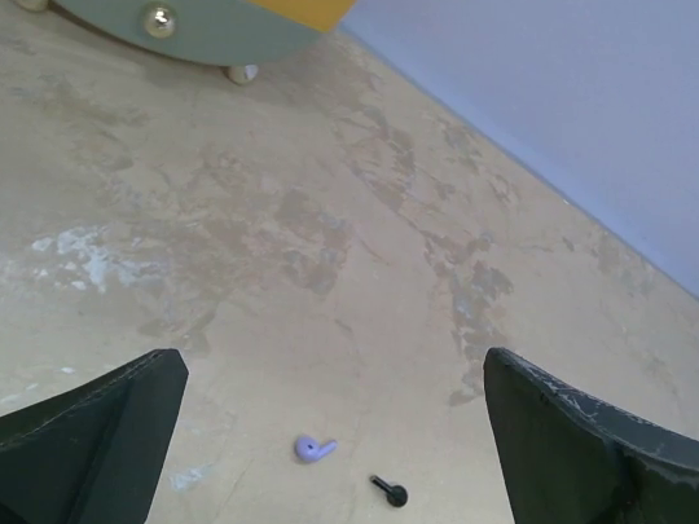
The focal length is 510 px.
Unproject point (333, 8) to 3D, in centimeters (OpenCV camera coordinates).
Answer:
(-1.1, -17.8, 35.7)

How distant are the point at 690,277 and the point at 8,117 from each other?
91.4cm

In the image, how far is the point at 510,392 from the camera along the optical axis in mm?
121

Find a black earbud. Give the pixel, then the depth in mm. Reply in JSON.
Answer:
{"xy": [390, 489], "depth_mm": 372}

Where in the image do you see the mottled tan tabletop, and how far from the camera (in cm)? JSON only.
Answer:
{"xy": [194, 220], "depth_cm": 37.2}

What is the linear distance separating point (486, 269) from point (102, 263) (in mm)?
371

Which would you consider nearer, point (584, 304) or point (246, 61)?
point (246, 61)

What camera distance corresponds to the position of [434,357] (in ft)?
1.488

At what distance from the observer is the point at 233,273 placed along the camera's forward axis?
37.4 cm

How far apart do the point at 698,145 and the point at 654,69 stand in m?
0.135

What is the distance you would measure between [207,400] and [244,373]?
0.031 metres

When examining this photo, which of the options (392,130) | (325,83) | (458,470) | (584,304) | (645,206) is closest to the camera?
(458,470)

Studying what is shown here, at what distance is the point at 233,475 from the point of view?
323mm

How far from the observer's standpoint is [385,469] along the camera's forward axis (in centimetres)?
38.6

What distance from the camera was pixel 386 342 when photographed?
1.408 ft

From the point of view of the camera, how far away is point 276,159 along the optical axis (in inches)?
17.03

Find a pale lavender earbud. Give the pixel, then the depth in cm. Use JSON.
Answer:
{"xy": [313, 449], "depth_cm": 35.1}

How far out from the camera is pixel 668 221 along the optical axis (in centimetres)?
71.6

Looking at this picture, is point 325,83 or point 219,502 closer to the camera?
point 219,502

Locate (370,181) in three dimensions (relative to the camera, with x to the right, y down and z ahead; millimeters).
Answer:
(21, -77, 486)
